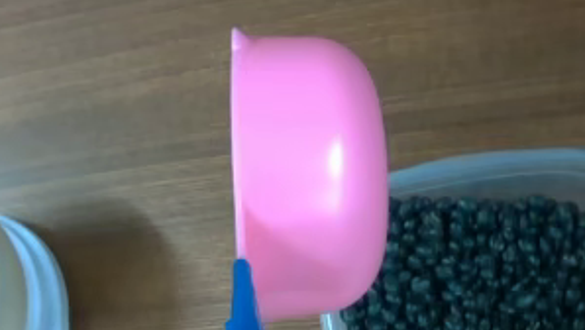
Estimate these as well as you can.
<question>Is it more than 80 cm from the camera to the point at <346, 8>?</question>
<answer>no</answer>
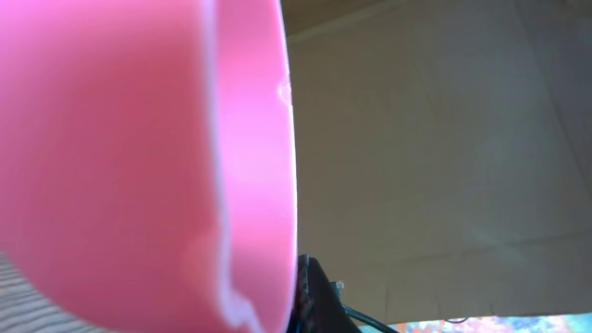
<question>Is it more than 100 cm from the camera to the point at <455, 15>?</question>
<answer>no</answer>
